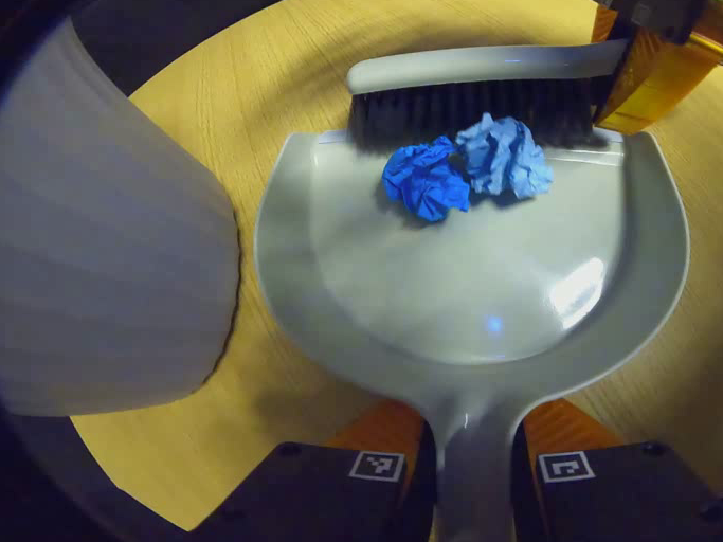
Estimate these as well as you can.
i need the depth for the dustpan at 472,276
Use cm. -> 15.1 centimetres
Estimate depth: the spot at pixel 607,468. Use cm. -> 5.4 centimetres
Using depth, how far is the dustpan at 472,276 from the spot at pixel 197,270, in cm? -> 13.4 centimetres
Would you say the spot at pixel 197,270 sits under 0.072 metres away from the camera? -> no
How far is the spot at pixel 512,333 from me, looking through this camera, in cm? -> 14.0 centimetres
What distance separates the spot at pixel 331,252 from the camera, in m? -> 0.173 metres
